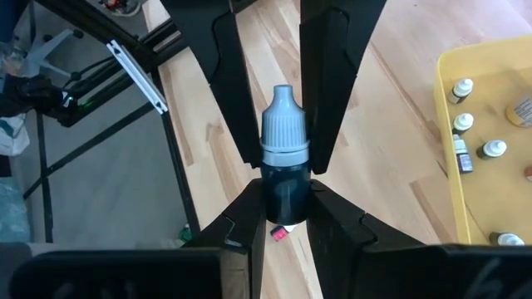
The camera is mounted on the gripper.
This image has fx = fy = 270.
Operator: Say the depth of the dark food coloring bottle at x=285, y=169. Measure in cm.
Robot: 8.7 cm
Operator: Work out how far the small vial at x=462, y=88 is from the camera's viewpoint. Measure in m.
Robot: 0.323 m
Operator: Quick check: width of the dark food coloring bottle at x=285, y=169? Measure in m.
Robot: 0.015 m
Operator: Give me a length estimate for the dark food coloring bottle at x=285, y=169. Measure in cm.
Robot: 4.7 cm
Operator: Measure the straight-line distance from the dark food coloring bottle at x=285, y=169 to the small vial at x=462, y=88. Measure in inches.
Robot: 13.4 in
